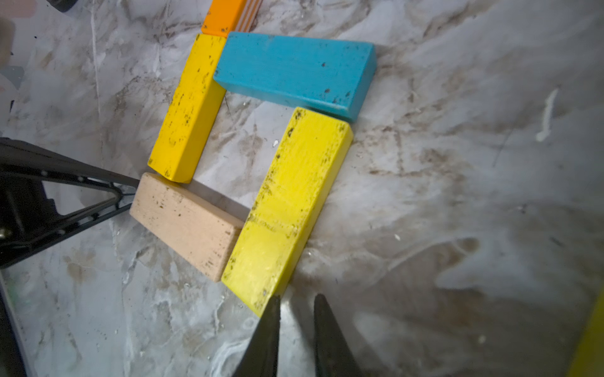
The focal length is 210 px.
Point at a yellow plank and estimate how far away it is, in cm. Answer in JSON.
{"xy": [317, 138], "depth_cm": 9.4}
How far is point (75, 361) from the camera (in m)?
0.17
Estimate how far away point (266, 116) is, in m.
0.13
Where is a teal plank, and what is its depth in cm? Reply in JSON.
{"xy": [311, 73], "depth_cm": 10.0}
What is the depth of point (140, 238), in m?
0.16
